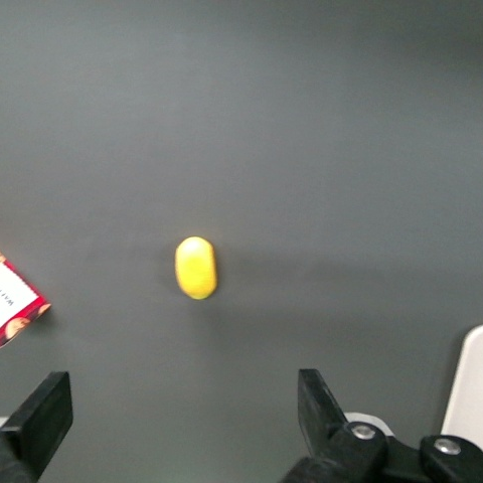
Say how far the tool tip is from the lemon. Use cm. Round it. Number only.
35
